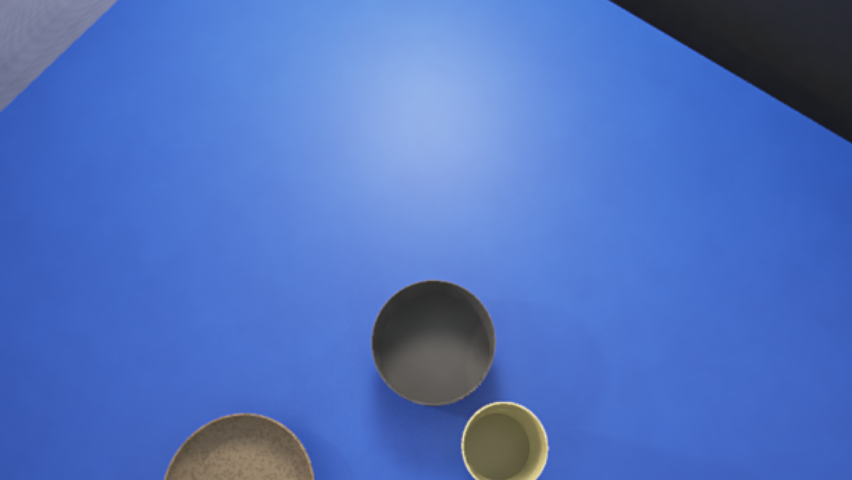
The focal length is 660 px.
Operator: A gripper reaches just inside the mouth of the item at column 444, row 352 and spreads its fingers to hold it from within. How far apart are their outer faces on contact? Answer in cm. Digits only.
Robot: 11
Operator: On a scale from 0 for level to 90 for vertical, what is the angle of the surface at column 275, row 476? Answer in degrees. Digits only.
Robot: 0
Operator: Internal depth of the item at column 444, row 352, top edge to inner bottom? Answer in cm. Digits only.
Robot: 5
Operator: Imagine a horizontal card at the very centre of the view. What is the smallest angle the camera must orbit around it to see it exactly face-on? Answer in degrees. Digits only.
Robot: 17
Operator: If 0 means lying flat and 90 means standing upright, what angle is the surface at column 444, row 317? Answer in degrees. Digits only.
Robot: 0
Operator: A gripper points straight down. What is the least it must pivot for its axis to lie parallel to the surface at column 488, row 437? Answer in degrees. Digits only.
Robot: 90
